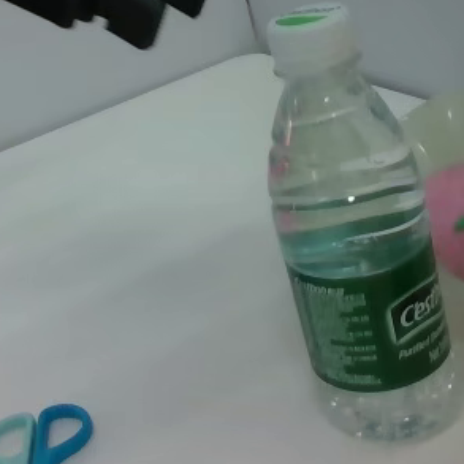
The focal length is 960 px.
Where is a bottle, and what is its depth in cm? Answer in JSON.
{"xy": [344, 176], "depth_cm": 35.5}
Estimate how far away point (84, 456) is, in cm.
44.2
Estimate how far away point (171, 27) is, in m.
0.912
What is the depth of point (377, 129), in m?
0.358
